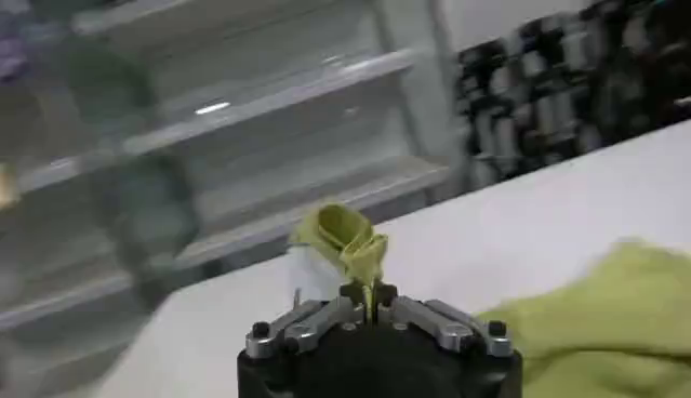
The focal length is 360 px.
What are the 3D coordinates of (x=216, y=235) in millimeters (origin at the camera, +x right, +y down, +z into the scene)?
(-435, 122, 1198)

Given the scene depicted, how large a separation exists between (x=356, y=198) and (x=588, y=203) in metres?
0.67

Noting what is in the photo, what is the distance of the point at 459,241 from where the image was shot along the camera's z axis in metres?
0.54

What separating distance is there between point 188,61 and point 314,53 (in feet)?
1.43

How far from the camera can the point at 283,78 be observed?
128.5 centimetres

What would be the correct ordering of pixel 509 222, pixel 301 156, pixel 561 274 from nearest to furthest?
pixel 561 274 < pixel 509 222 < pixel 301 156

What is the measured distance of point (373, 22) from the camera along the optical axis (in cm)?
125.8

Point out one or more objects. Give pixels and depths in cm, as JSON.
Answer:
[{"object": "shirt", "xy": [605, 313], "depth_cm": 32.4}]

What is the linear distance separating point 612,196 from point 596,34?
1.03 meters

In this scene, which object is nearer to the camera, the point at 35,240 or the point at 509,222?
the point at 509,222

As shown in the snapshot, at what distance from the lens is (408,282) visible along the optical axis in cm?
48.7

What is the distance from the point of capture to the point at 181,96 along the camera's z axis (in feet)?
4.13

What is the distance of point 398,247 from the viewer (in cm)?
58.6

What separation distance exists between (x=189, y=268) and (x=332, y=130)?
0.71 meters

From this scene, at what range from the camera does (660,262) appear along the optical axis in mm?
366

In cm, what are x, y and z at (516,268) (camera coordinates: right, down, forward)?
(21.0, 8.6, 43.9)

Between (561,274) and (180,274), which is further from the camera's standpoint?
(180,274)

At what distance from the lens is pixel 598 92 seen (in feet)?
4.02
